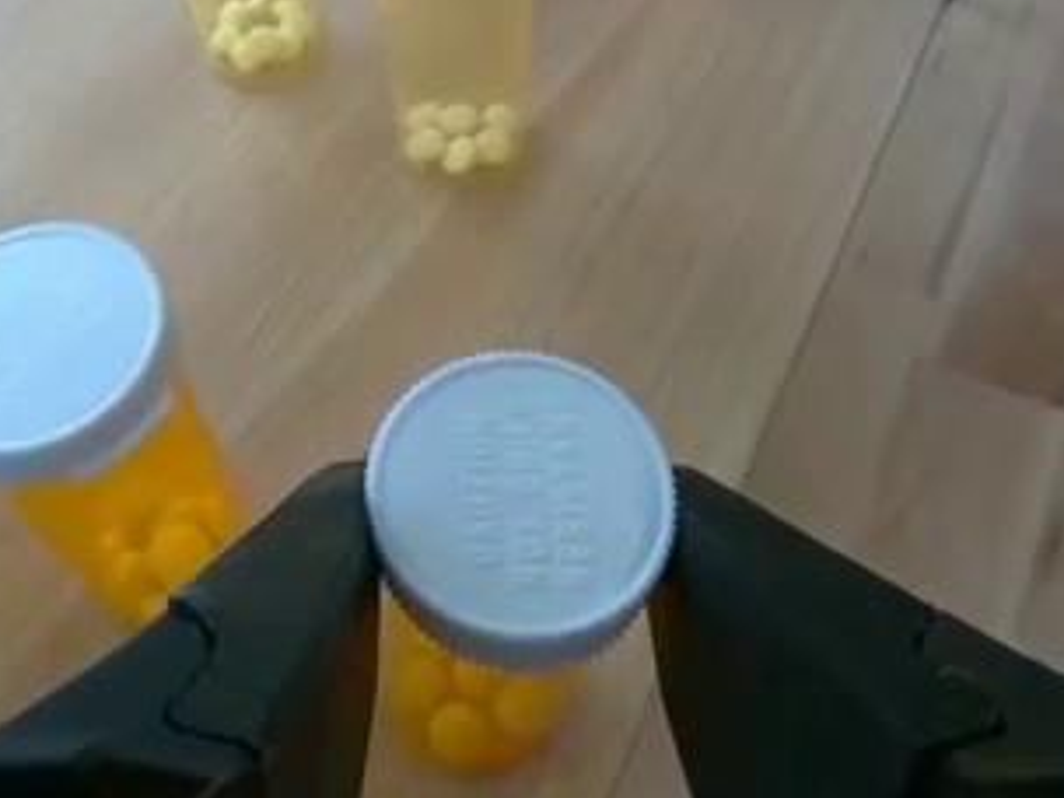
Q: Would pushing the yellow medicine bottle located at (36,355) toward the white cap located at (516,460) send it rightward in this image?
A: yes
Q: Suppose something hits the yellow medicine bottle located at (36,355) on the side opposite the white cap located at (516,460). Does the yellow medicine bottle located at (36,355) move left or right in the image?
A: right
